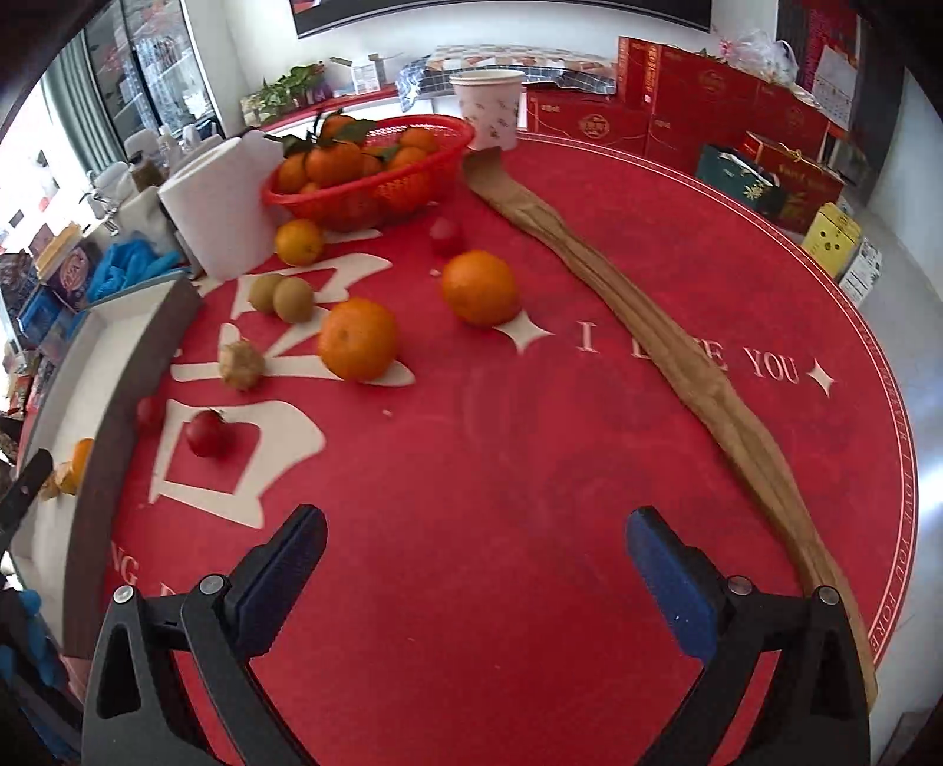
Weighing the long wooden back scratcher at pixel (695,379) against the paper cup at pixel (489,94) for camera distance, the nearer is the long wooden back scratcher.
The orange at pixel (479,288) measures 3.3 cm across.
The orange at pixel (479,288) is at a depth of 15.4 cm.
